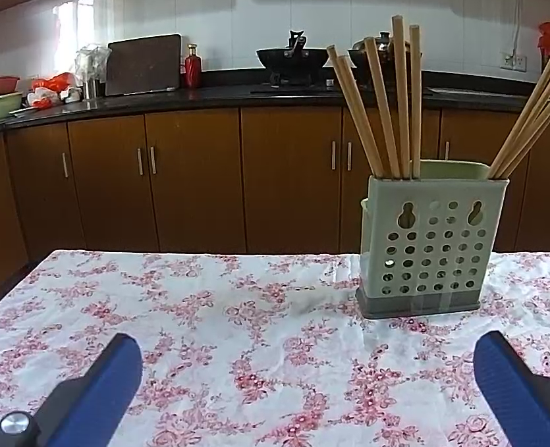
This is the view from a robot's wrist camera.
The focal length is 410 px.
(1) Which is closer to where the photo was taken from, the surface at 131,332 or the pink floral cloth near 246,390?
A: the pink floral cloth near 246,390
B: the surface at 131,332
Solution: A: the pink floral cloth near 246,390
(2) camera to the surface at 220,22 distance pls
A: 50.4 inches
B: 102.1 inches
C: 35.4 inches
D: 71.7 inches
Solution: D: 71.7 inches
(3) How far does the camera sit from the surface at 364,4?
A: 68.3 inches
B: 39.8 inches
Solution: A: 68.3 inches
(4) How far off is the surface at 76,79 from whoever took this picture?
A: 35.7 inches
B: 322.0 inches
C: 74.3 inches
D: 154.7 inches
Solution: C: 74.3 inches
(5) How far back from the lens is the surface at 368,222?
A: 6.6 inches
B: 3.1 inches
C: 14.1 inches
Solution: C: 14.1 inches
